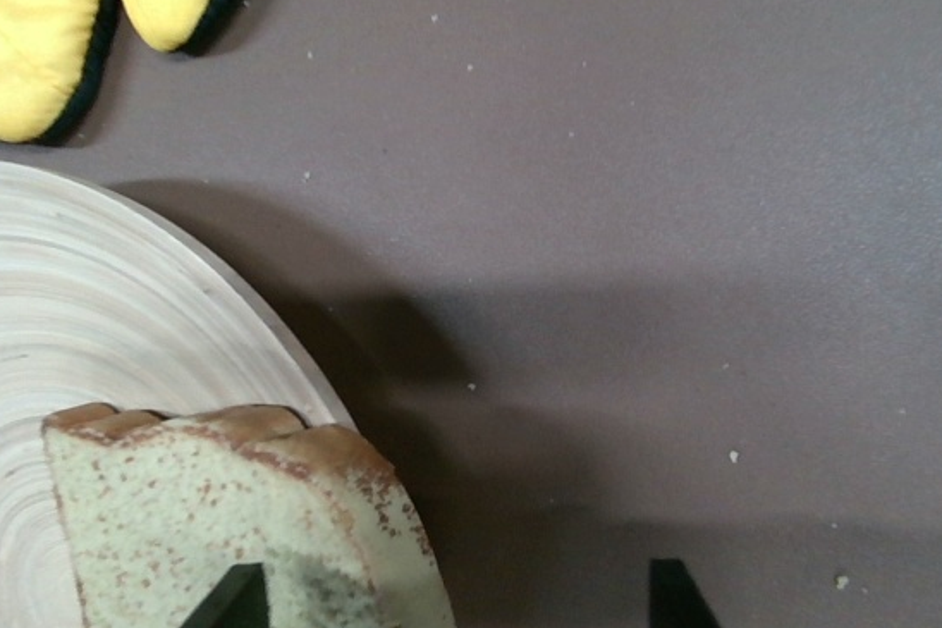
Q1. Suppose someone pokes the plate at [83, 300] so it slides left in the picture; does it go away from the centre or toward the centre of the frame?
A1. Away from the centre

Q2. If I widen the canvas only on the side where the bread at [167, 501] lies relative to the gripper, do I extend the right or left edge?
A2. Left

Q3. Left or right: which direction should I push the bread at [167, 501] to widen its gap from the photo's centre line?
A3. Left

